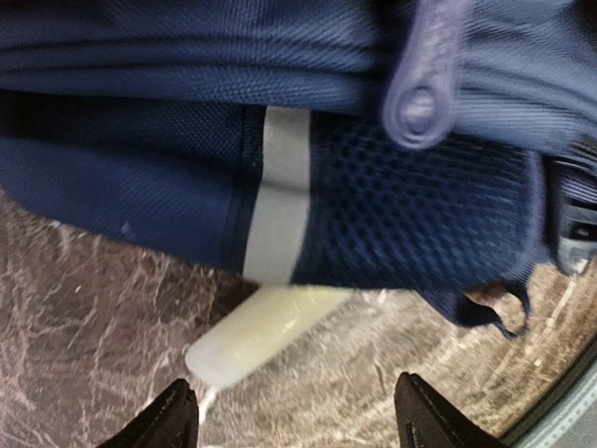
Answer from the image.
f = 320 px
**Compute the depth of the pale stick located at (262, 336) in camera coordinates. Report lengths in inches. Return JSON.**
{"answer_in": 4.4}

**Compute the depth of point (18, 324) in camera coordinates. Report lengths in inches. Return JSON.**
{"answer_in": 4.5}

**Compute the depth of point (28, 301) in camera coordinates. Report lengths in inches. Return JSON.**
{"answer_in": 4.4}

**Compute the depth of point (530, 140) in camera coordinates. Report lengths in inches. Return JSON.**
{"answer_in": 2.4}

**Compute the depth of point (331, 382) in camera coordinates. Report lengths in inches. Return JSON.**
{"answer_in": 5.3}

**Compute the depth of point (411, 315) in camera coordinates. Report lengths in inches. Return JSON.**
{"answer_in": 5.1}

